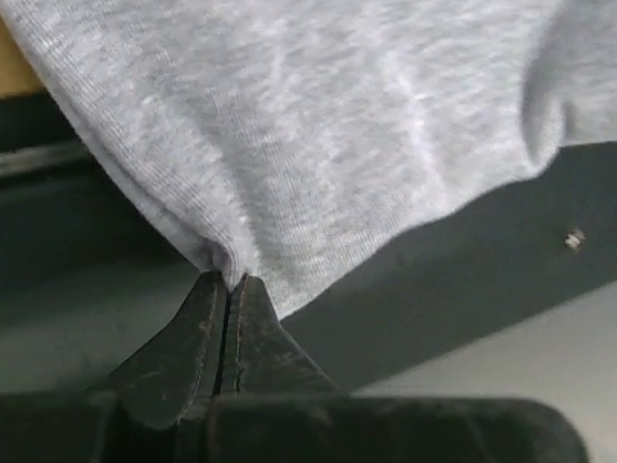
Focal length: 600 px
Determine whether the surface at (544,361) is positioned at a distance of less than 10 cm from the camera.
nope
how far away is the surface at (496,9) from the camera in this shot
16.4 cm
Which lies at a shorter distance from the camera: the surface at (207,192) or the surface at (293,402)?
the surface at (293,402)
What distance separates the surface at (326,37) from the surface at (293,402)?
12.0 cm
